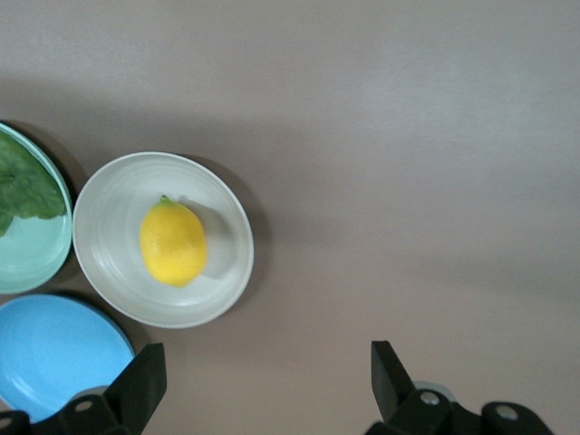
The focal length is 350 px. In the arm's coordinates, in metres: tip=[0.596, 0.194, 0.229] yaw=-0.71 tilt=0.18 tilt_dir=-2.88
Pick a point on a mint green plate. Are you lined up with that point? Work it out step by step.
Mint green plate: at (34, 245)
Where the gripper would land: (301, 219)
Error right in the image ≈ -0.295 m
Error up in the image ≈ -0.024 m
Image right, in the arm's axes = (cos(yaw), sin(yaw)) = (cos(-0.71), sin(-0.71)) = (0.758, -0.652)
Image up, in the arm's axes = (-sin(yaw), cos(yaw)) = (0.652, 0.758)
Move = error right × image right + error up × image up = -0.295 × (0.758, -0.652) + (-0.024) × (0.652, 0.758) = (-0.239, 0.174) m
Goal = tip + move = (0.596, 0.194) + (-0.239, 0.174) = (0.357, 0.368) m
Distance to move = √((-0.239)² + 0.174²) = 0.296 m
Lined up (within 0.02 m)? 0.296 ≥ 0.02, so no
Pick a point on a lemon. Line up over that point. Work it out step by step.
Lemon: at (172, 237)
Where the gripper would land: (301, 219)
Error right in the image ≈ -0.114 m
Error up in the image ≈ 0.001 m
Image right, in the arm's axes = (cos(yaw), sin(yaw)) = (cos(-0.71), sin(-0.71)) = (0.758, -0.652)
Image up, in the arm's axes = (-sin(yaw), cos(yaw)) = (0.652, 0.758)
Move = error right × image right + error up × image up = -0.114 × (0.758, -0.652) + 0.001 × (0.652, 0.758) = (-0.086, 0.075) m
Goal = tip + move = (0.596, 0.194) + (-0.086, 0.075) = (0.510, 0.269) m
Distance to move = √((-0.086)² + 0.075²) = 0.114 m
Lined up to begin with (within 0.02 m)? 0.114 ≥ 0.02, so no
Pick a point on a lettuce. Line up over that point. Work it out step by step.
Lettuce: at (31, 194)
Where the gripper would land: (301, 219)
Error right in the image ≈ -0.281 m
Error up in the image ≈ 0.034 m
Image right, in the arm's axes = (cos(yaw), sin(yaw)) = (cos(-0.71), sin(-0.71)) = (0.758, -0.652)
Image up, in the arm's axes = (-sin(yaw), cos(yaw)) = (0.652, 0.758)
Move = error right × image right + error up × image up = -0.281 × (0.758, -0.652) + 0.034 × (0.652, 0.758) = (-0.191, 0.209) m
Goal = tip + move = (0.596, 0.194) + (-0.191, 0.209) = (0.405, 0.403) m
Distance to move = √((-0.191)² + 0.209²) = 0.283 m
Lined up to begin with (within 0.02 m)? 0.283 ≥ 0.02, so no
